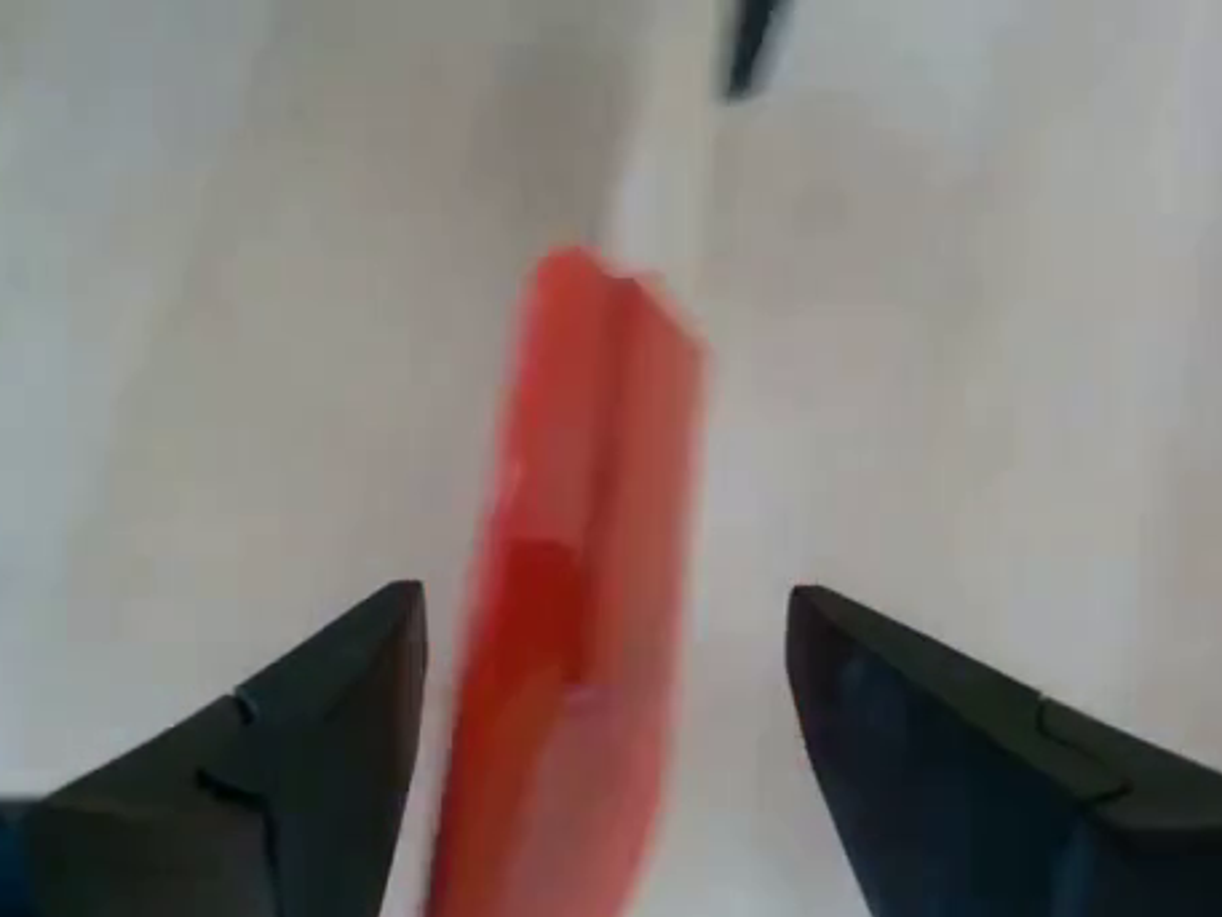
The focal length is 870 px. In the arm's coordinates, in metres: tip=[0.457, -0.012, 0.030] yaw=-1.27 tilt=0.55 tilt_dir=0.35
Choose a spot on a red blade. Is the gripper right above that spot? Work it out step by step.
Red blade: pixel (504, 846)
Spot straight below the gripper: (599, 633)
Error right in the image: about -0.013 m
Error up in the image: about -0.023 m
Image right, in the arm's axes = (cos(yaw), sin(yaw)) = (cos(-1.27), sin(-1.27)) = (0.296, -0.955)
Image up, in the arm's axes = (-sin(yaw), cos(yaw)) = (0.955, 0.296)
Move = error right * image right + error up * image up = -0.013 * (0.296, -0.955) + (-0.023) * (0.955, 0.296) = (-0.026, 0.006) m
Target = tip + move = (0.457, -0.012) + (-0.026, 0.006) = (0.431, -0.006) m
Distance to move = sqrt((-0.026)^2 + 0.006^2) = 0.027 m
Lined up (within 0.02 m)? 0.027 >= 0.02, so no
